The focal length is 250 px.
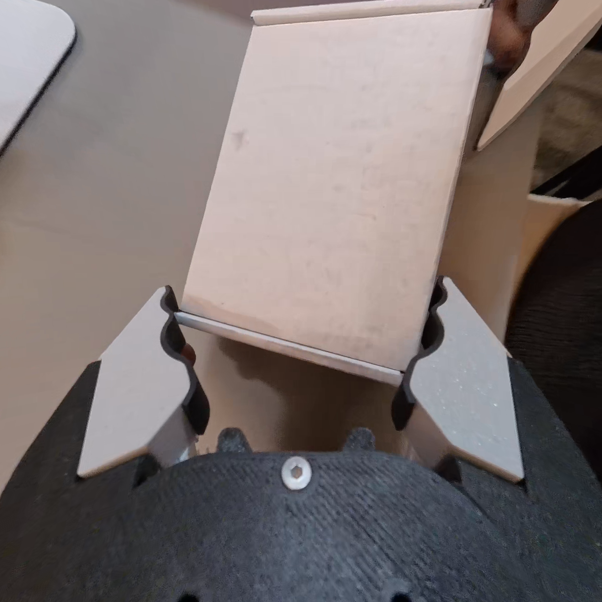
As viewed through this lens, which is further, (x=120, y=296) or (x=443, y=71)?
(x=120, y=296)

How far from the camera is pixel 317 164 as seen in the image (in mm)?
112

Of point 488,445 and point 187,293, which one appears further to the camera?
point 187,293

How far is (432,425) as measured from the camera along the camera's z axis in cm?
6.2

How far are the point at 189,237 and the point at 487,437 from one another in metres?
0.185

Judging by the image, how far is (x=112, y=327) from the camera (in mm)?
162

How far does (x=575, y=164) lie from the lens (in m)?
0.423

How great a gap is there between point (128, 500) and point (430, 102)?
0.509ft

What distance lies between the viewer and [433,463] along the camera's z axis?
6.3 cm

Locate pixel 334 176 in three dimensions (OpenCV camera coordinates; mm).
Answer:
(15, -54, 110)

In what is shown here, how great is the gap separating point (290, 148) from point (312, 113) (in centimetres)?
1.8

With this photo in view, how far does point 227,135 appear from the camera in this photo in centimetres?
12.5

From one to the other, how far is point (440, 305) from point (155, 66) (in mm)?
276

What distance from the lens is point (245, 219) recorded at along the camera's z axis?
11.8cm

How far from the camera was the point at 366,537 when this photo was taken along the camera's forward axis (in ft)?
0.138

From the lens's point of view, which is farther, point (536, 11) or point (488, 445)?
point (536, 11)

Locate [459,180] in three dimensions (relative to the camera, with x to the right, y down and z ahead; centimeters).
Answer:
(12.4, -9.4, 19.7)
